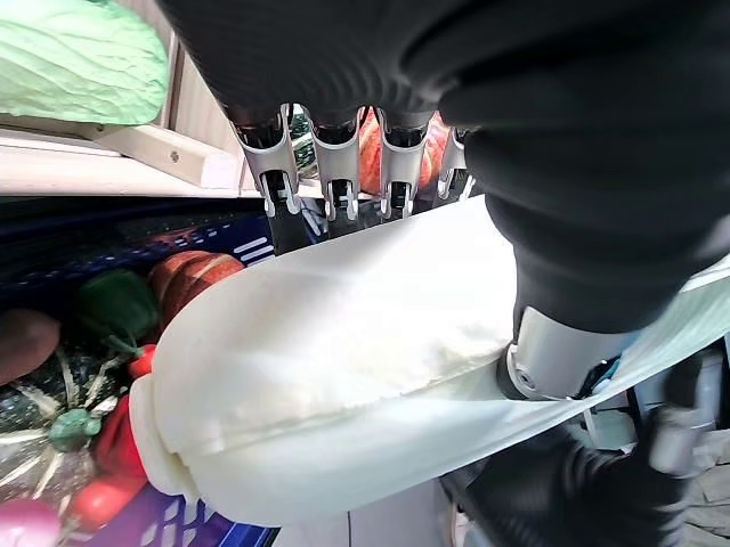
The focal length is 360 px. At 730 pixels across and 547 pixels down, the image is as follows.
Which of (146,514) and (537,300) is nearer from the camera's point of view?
(537,300)

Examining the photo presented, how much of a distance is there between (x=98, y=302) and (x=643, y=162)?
47.0 cm

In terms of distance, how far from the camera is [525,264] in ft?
0.232

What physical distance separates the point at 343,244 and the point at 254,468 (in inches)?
2.71

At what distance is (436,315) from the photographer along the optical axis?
106mm

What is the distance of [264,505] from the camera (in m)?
0.100

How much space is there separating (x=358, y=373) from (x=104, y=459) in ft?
1.442

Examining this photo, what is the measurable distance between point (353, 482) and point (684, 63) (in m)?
0.109

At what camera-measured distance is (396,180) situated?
0.149 m

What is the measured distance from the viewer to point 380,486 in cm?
10.8

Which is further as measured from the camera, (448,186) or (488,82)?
(448,186)

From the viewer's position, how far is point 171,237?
436 millimetres

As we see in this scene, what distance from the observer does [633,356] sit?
0.124 m

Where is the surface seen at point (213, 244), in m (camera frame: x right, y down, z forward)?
(-0.226, -0.072, 0.509)

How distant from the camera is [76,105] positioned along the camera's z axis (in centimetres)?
20.2

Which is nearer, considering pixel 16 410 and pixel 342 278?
pixel 342 278

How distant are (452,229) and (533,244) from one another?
0.057 meters

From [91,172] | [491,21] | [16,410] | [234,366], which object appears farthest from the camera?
[16,410]

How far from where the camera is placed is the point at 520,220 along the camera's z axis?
62 millimetres

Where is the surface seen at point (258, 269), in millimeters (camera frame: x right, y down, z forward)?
(-36, -8, 113)

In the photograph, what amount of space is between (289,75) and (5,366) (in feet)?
1.319

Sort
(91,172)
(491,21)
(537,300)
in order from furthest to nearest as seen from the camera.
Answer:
(91,172), (537,300), (491,21)

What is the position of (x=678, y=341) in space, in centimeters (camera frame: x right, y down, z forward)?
(11.1, 1.7, 13.0)
